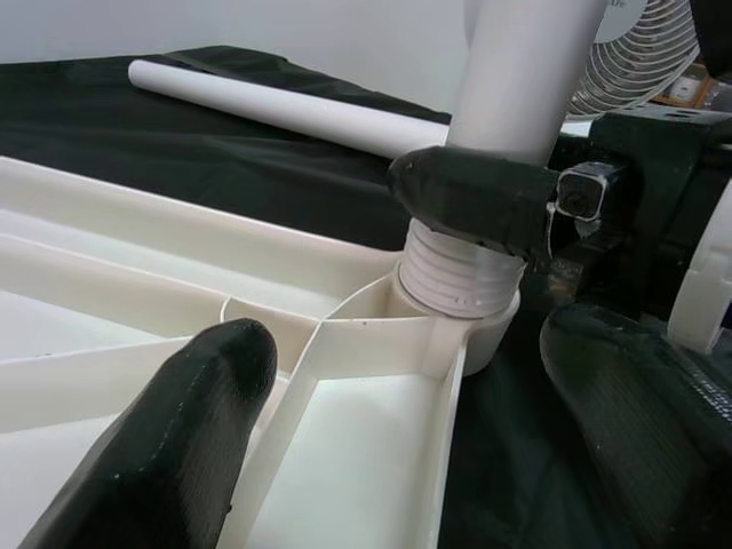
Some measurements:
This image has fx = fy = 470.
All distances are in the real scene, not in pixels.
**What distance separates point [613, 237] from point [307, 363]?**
Roughly 11.1cm.

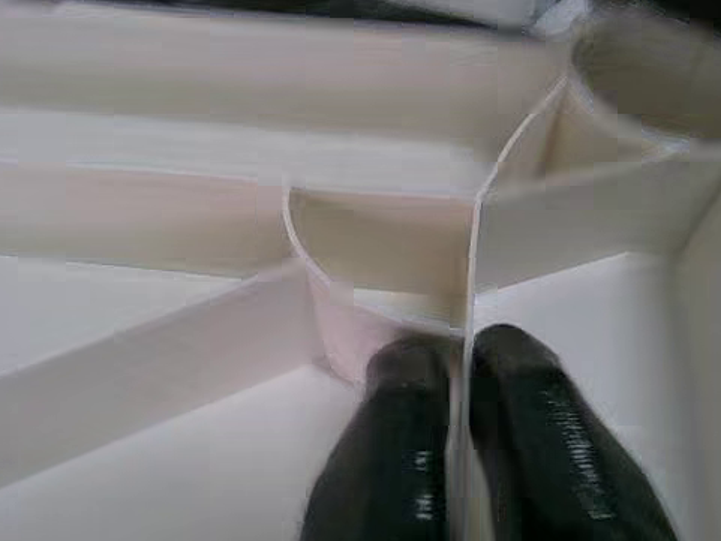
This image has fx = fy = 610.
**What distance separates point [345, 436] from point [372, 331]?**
Roughly 4.0cm.

